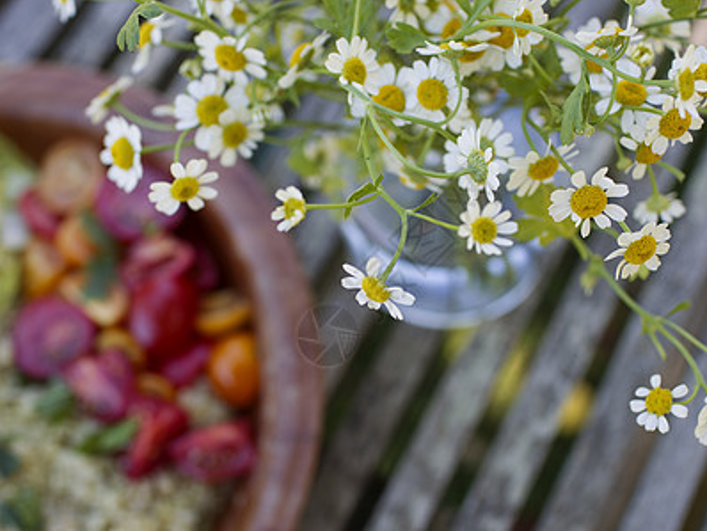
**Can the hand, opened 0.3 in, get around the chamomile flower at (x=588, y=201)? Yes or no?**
No.

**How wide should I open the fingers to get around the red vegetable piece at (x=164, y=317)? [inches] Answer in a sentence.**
The real-world width of the red vegetable piece at (x=164, y=317) is close to 0.9 in.

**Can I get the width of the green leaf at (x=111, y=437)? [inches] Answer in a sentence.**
The physical width of the green leaf at (x=111, y=437) comes out to 0.4 in.

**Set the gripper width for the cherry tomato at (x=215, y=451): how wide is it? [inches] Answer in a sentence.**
In reality, the cherry tomato at (x=215, y=451) is 0.8 in wide.

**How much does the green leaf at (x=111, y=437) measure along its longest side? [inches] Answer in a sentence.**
The estimated length of the green leaf at (x=111, y=437) is 0.9 in.

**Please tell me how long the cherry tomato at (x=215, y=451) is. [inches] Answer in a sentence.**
The true length of the cherry tomato at (x=215, y=451), not its pixel size, is 1.2 in.

